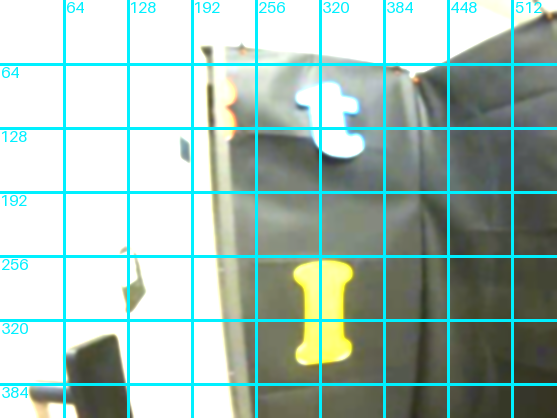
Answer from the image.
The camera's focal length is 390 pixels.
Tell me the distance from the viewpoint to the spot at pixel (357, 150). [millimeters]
1085 mm
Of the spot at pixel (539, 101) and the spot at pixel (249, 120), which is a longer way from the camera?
the spot at pixel (249, 120)
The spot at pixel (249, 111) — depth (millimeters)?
1038 mm
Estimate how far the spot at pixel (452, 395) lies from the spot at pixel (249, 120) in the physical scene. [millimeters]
1049 mm
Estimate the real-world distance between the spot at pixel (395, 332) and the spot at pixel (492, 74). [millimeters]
862 mm
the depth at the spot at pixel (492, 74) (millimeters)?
876 mm
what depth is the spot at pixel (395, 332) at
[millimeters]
1006 mm
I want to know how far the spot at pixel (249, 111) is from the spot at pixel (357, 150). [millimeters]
317 mm
